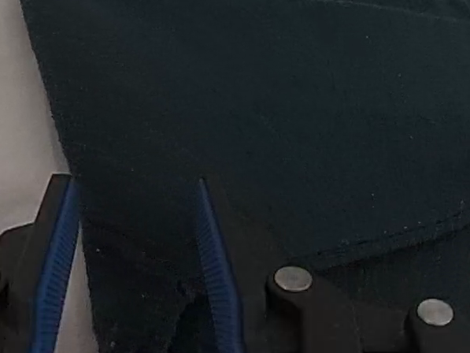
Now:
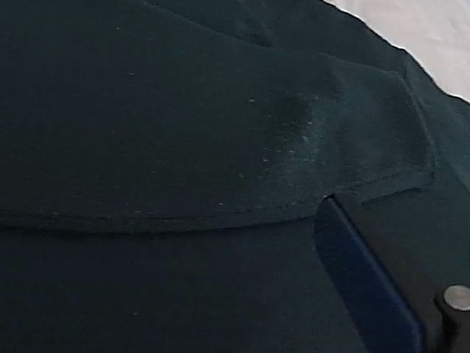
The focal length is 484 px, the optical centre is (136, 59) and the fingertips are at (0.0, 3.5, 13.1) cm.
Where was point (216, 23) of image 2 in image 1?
[420, 3]
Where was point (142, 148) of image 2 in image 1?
[432, 141]
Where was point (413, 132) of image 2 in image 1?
out of view
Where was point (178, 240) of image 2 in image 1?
out of view
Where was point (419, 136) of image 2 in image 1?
out of view
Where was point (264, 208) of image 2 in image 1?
out of view
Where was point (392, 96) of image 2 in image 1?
out of view
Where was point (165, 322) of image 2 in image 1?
out of view
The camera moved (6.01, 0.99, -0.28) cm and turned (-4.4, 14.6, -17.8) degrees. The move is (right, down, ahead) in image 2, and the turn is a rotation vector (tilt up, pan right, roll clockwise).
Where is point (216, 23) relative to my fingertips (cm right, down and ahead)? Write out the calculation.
Same point in image 1: (420, 3)
Lens distortion: too large to triangulate
Depth ≈ 28.1 cm
Right of the camera = (x − centre x) × depth ÷ focal length = (216 − 136) × 28.1 ÷ 484 = 4.6 cm
Down from the camera = (y − centre y) × depth ÷ focal length = (23 − 59) × 28.1 ÷ 484 = -2.1 cm
Offset = (right, down, depth) − fingertips = (4.6, -2.1, 28.1) − (0.0, 3.5, 13.1) = (4.6, -5.6, 15.0) cm
Between the fingers? no
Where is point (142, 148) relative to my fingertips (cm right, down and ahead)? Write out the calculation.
Same point in image 1: (432, 141)
Lens distortion: too large to triangulate
Depth ≈ 19.9 cm
Right of the camera = (x − centre x) × depth ÷ focal length = (142 − 136) × 19.9 ÷ 484 = 0.2 cm
Down from the camera = (y − centre y) × depth ÷ focal length = (148 − 59) × 19.9 ÷ 484 = 3.7 cm
Offset = (right, down, depth) − fingertips = (0.2, 3.7, 19.9) − (0.0, 3.5, 13.1) = (0.2, 0.2, 6.8) cm
Between the fingers? no
